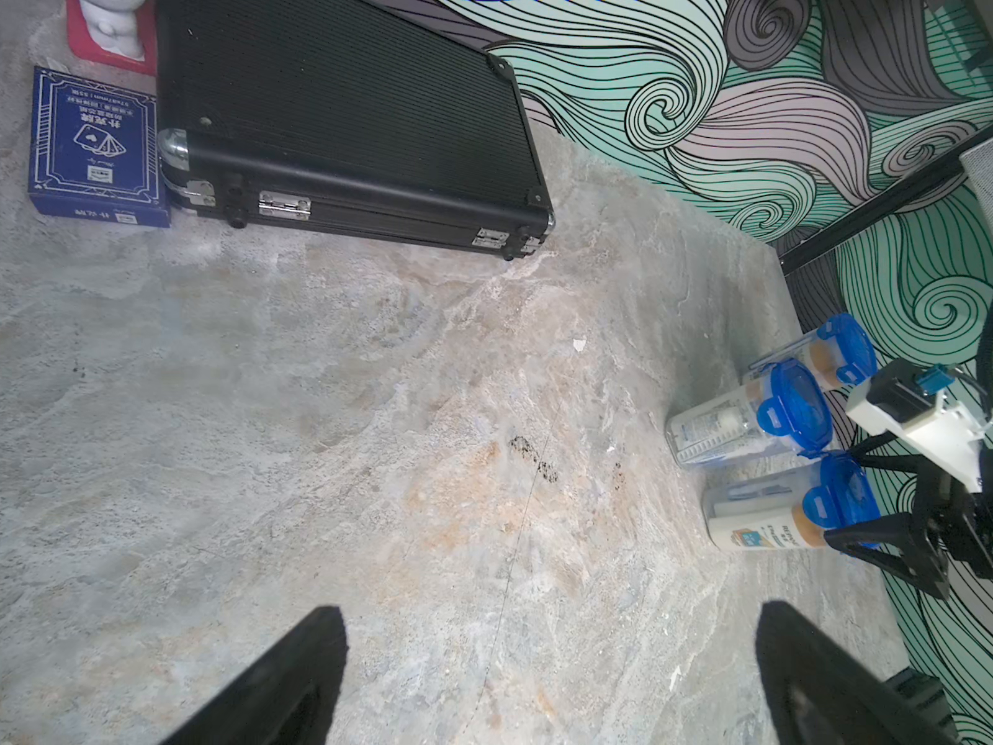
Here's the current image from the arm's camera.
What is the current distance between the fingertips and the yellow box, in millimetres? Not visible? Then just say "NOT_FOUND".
NOT_FOUND
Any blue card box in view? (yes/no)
yes
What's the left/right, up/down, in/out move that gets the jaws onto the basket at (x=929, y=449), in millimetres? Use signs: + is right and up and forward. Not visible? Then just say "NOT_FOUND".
NOT_FOUND
